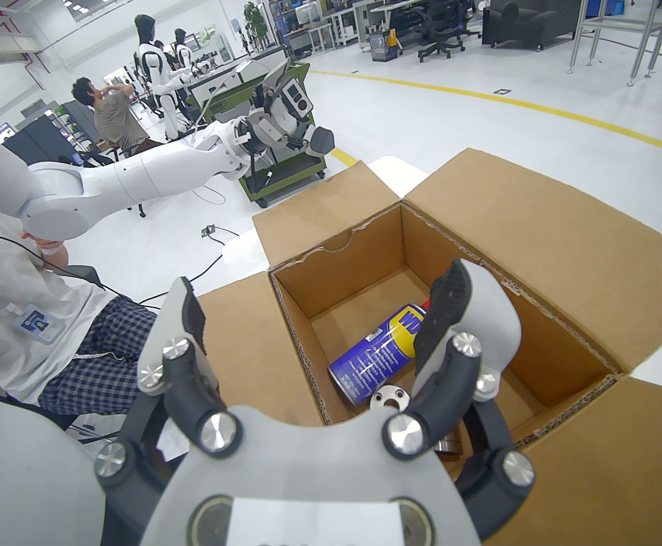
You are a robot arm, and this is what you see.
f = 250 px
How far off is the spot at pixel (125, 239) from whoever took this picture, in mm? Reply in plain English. From the viewpoint of this photo, the spot at pixel (125, 239) is 2162 mm away.
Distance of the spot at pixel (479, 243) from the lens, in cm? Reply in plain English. The depth of the spot at pixel (479, 243) is 27.3 cm.
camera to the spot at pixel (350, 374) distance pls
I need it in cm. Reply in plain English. From the lens, the spot at pixel (350, 374) is about 33.4 cm away.
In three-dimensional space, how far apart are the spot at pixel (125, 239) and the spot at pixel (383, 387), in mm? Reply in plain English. The spot at pixel (125, 239) and the spot at pixel (383, 387) sit about 2616 mm from each other.
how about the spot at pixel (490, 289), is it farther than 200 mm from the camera no
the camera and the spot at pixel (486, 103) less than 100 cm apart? no
